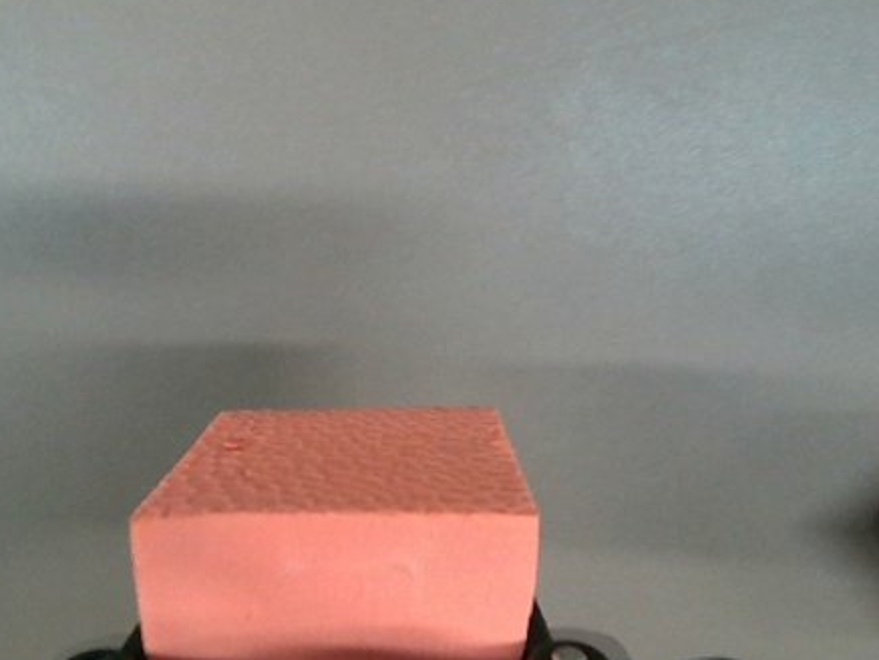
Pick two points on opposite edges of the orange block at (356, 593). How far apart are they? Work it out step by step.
Physical size ≈ 5.6 cm
Edge pixels: (137, 593), (534, 593)
Size in pixels = 534 - 137 = 397 px
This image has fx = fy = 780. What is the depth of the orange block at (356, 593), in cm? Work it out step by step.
Depth = focal length · physical size / size in pixels = 780 · 5.6 / 397 = 11.0 cm
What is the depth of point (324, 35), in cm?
25.9
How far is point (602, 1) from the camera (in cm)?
25.4
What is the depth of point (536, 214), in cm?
26.6
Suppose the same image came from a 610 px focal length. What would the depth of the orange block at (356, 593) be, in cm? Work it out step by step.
Depth = focal length · physical size / size in pixels = 610 · 5.6 / 397 = 8.6 cm
